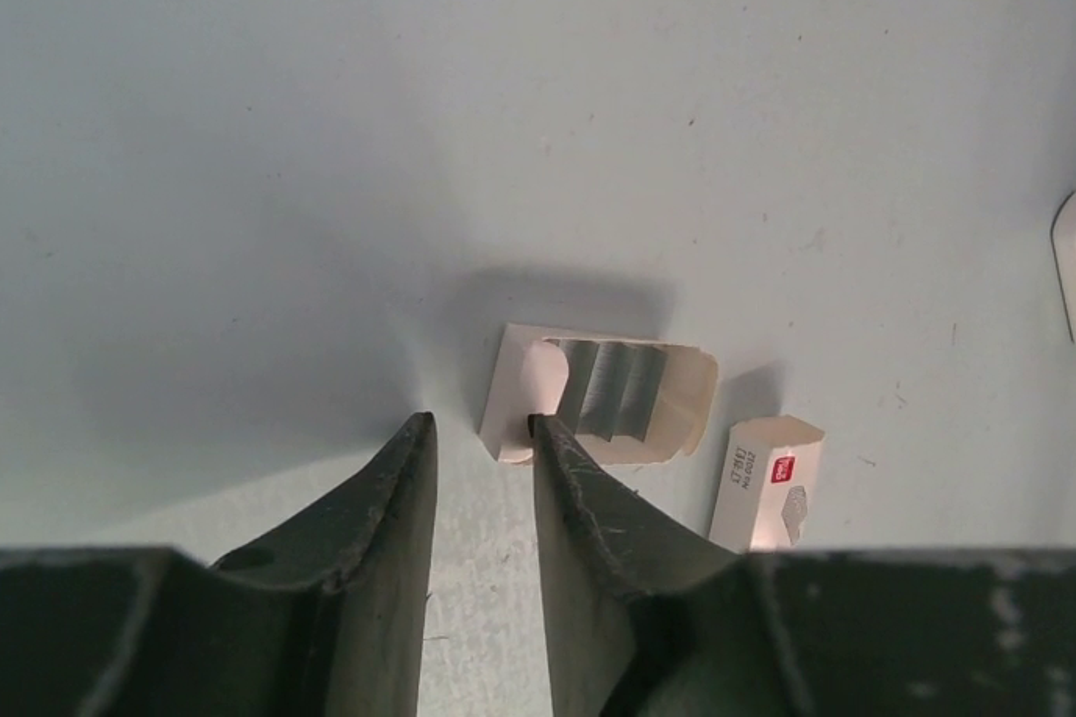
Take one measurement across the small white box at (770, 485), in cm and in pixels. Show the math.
Actual size: about 2.9 cm
Edge pixels: (721, 475), (811, 494)
Apparent size = sqrt((811 - 721)^2 + (494 - 475)^2) = 92 px
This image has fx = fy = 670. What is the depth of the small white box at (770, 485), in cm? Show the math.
Distance = focal length * actual size / apparent size = 670 * 2.9 / 92 = 21.1 cm
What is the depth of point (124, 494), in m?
0.123
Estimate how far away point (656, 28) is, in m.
0.156
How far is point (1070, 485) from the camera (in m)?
0.421
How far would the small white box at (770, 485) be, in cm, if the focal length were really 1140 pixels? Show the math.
Distance = focal length * actual size / apparent size = 1140 * 2.9 / 92 = 35.9 cm
